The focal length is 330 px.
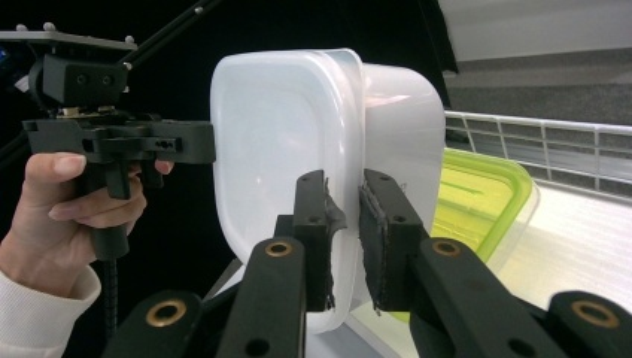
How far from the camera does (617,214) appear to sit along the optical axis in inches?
7.32

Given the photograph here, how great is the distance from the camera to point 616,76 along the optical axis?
1231 millimetres

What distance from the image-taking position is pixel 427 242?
0.072 metres

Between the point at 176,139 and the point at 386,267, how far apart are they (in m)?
0.165

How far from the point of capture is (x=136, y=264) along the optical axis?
109.5 centimetres

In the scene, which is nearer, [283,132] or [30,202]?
[283,132]

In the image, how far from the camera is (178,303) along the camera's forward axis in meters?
0.055

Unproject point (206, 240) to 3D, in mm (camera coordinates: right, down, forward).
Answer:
(-405, 231, 1203)

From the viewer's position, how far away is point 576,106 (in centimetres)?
125.4

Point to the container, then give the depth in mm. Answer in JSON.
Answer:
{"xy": [275, 134], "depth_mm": 161}

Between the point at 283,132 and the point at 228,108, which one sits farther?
the point at 228,108

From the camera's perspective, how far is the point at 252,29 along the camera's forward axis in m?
1.133

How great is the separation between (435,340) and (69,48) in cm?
26.1

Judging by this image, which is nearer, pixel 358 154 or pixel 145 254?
pixel 358 154

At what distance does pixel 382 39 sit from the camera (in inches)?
53.25

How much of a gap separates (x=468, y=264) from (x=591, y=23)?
170.5 centimetres

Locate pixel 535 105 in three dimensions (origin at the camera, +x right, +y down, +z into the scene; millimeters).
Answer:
(933, -311, 1362)

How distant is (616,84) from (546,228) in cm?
146.9
